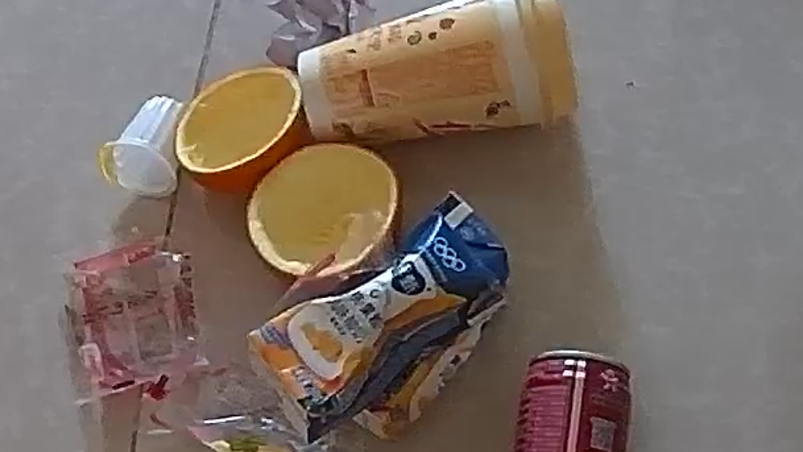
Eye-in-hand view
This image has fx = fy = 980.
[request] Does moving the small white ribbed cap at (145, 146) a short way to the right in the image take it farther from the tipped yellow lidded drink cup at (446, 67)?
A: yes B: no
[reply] B
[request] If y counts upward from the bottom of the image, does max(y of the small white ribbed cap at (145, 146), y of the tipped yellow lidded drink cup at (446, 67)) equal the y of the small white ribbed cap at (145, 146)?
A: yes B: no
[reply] B
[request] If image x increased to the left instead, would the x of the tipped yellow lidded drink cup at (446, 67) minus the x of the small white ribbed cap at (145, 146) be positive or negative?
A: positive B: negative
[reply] B
